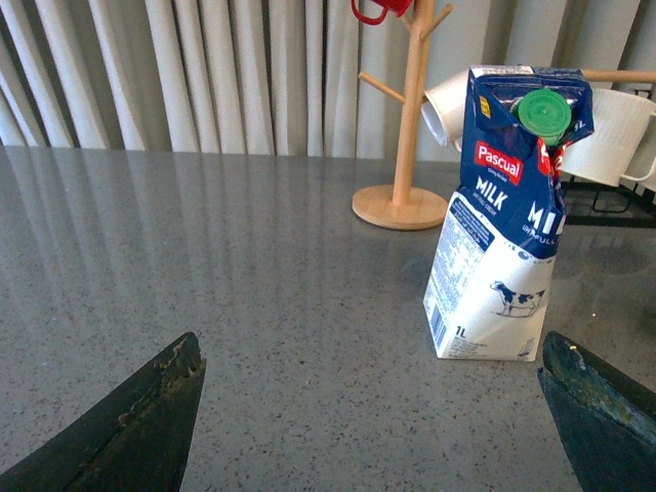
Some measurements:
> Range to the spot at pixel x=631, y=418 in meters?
Close to 0.072 m.
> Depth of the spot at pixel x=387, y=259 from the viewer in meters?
Estimated at 0.433 m.
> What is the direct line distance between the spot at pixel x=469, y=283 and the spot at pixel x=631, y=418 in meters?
Roughly 0.204 m in a straight line.
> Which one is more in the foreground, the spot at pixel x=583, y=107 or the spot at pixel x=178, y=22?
The spot at pixel x=583, y=107, it seems.
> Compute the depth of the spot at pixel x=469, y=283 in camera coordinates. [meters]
Roughly 0.272 m from the viewpoint.
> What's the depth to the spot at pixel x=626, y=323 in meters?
The camera is 0.355 m from the spot at pixel x=626, y=323.
